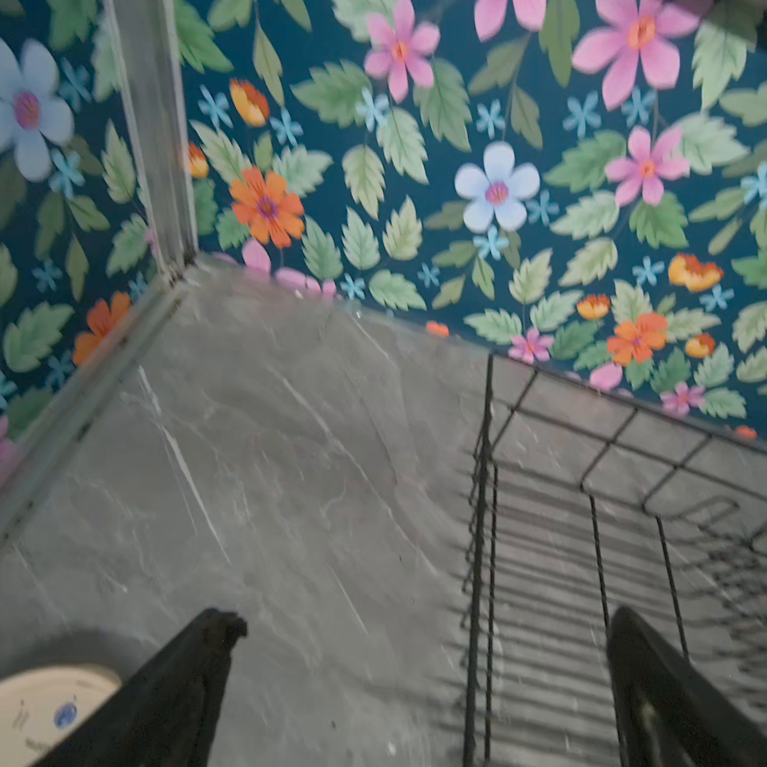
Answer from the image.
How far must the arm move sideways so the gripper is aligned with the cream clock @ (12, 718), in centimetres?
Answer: Left 22.5 cm.
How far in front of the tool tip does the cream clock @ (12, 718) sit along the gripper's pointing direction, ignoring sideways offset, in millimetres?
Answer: 76 mm.
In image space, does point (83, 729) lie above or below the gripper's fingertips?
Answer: Below.
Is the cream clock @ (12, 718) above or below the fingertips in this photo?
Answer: Below.
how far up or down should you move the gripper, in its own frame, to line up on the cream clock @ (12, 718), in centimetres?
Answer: Down 17.2 cm.
